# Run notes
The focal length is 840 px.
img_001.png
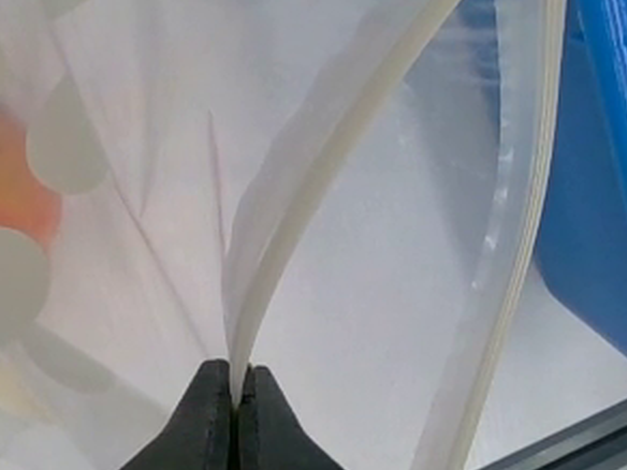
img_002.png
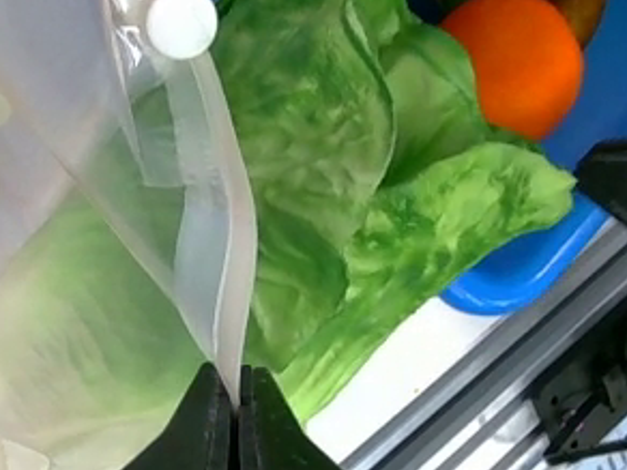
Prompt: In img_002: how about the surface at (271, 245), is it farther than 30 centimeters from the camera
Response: No

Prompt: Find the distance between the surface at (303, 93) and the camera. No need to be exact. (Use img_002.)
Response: 18 centimeters

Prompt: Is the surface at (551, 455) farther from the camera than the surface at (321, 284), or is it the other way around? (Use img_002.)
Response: The surface at (551, 455)

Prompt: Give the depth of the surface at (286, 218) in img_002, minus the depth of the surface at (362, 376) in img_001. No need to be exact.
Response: -22 centimeters

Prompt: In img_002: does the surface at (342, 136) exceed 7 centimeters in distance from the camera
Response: Yes

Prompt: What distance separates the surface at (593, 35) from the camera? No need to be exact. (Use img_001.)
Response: 25 centimeters

